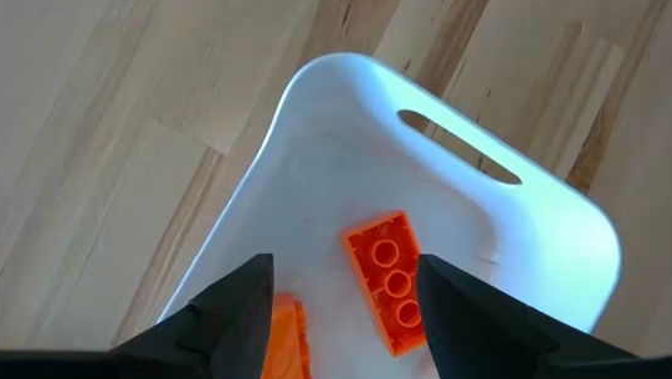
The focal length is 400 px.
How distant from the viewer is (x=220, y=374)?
6.1cm

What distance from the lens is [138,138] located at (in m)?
0.194

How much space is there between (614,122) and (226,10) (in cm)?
22.3

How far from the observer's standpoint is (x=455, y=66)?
222mm

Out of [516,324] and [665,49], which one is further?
[665,49]

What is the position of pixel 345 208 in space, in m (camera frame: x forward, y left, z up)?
(0.211, -0.005, -0.010)

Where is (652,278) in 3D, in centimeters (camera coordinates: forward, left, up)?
(24.2, -18.6, -5.3)

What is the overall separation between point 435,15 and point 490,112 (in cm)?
6.0

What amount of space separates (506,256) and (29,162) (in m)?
0.242

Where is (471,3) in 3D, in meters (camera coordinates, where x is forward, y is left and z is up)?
(0.224, -0.073, 0.100)

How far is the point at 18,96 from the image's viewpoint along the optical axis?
185 mm

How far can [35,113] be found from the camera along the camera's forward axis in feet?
0.610

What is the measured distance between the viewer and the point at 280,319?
18.2 centimetres

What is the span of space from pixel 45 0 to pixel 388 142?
180 mm

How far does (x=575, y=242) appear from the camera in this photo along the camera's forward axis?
0.541 ft

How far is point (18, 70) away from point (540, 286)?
0.264m

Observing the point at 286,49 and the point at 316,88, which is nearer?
the point at 316,88

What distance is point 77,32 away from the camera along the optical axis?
19.0cm

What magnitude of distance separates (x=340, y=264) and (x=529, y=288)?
0.091 meters

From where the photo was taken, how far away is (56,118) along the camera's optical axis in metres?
0.188

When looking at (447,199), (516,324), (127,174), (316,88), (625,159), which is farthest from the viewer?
(625,159)

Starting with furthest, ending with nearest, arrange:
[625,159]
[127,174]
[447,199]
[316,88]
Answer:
[625,159] → [447,199] → [127,174] → [316,88]

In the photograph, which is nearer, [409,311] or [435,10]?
[409,311]
